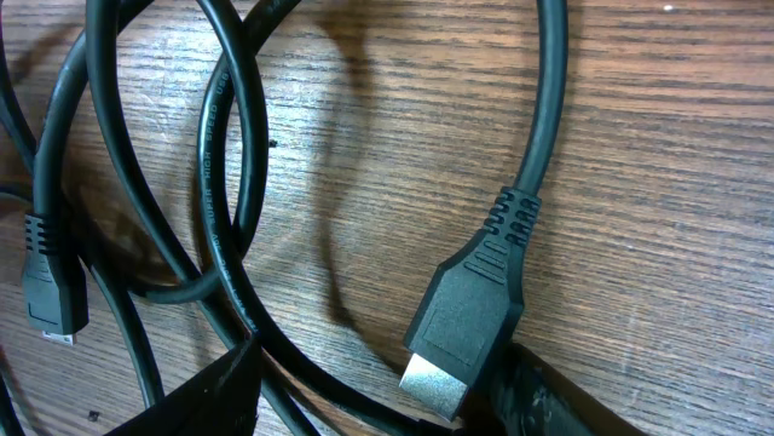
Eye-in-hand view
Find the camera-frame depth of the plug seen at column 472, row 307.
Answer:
8.6 centimetres
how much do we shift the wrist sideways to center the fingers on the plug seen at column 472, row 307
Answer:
2.0 centimetres right
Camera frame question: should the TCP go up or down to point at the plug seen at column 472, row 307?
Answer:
Up
